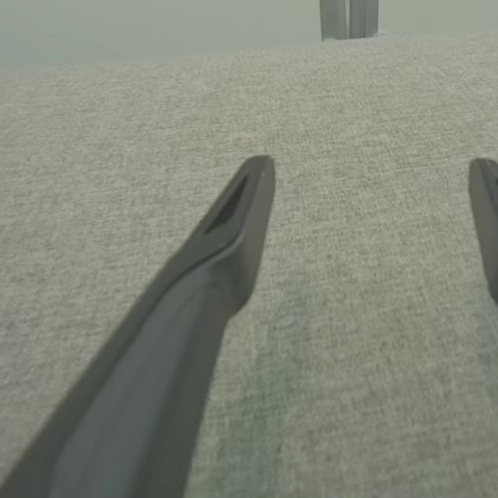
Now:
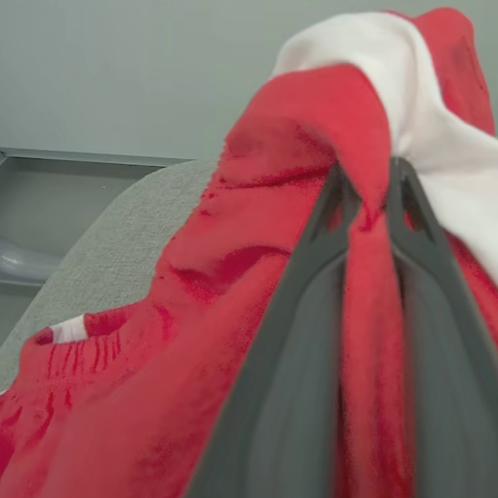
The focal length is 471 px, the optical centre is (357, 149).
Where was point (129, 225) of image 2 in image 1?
out of view
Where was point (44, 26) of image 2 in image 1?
out of view
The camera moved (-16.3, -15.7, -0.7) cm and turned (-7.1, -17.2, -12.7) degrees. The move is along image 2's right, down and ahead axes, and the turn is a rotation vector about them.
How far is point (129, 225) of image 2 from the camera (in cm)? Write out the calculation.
Same point in image 1: out of view, so can't triangulate
Depth by eye ≈ 32.4 cm
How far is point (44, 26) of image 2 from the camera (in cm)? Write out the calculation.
Same point in image 1: out of view, so can't triangulate
Depth by eye ≈ 61.0 cm
